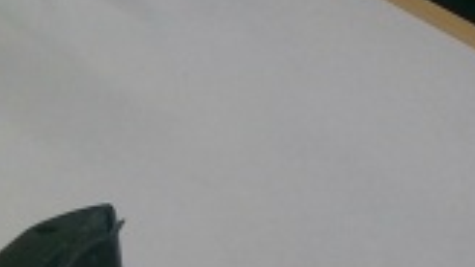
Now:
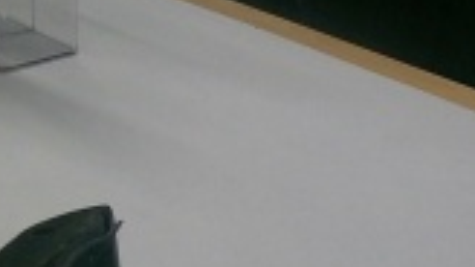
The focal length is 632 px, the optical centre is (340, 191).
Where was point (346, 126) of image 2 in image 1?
[416, 91]
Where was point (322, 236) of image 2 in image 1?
[397, 222]
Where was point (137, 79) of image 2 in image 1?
[195, 11]
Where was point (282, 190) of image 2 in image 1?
[352, 161]
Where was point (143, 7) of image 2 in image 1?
out of view
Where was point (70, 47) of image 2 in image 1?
out of view
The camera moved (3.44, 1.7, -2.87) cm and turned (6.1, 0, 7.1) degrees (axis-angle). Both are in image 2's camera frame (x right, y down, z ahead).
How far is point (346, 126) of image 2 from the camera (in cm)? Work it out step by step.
Match in image 1: (416, 91)
Lens distortion: small
With the camera's turn undone = (416, 91) rotated by (-6.1, 0, -7.1) degrees = (406, 150)
Shift in x = 406 − 346 = 60 px
Pixels from centre = 406 − 340 = 66 px
Depth = (focal length × move right − pixels from centre × move ahead) ÷ shift = (632 × 3.44 − 66 × (-2.87)) ÷ 60 = (2174.08 − (-189.42)) ÷ 60 = 2363.5 ÷ 60 = 39.4 cm
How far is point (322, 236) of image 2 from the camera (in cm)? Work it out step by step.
Match in image 1: (397, 222)
Lens distortion: small
With the camera's turn undone = (397, 222) rotated by (-6.1, 0, -7.1) degrees = (405, 282)
Shift in x = 405 − 322 = 83 px
Pixels from centre = 405 − 340 = 65 px
Depth = (focal length × move right − pixels from centre × move ahead) ÷ shift = (632 × 3.44 − 65 × (-2.87)) ÷ 83 = (2174.08 − (-186.55)) ÷ 83 = 2360.63 ÷ 83 = 28.4 cm
